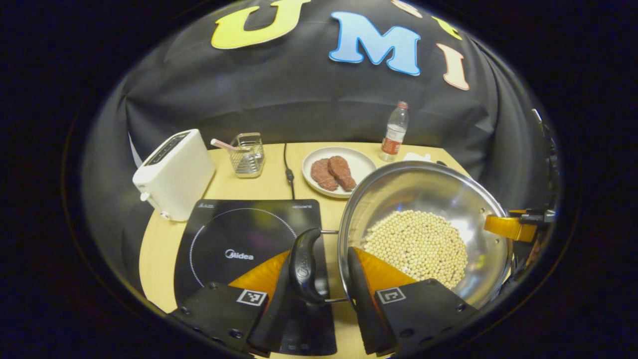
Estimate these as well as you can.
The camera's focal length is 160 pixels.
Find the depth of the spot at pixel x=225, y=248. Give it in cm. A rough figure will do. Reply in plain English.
The distance from the camera to the spot at pixel x=225, y=248 is 21 centimeters.
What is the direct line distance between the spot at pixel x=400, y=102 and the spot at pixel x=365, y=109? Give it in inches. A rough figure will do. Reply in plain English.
The Euclidean distance from the spot at pixel x=400, y=102 to the spot at pixel x=365, y=109 measures 6 inches.
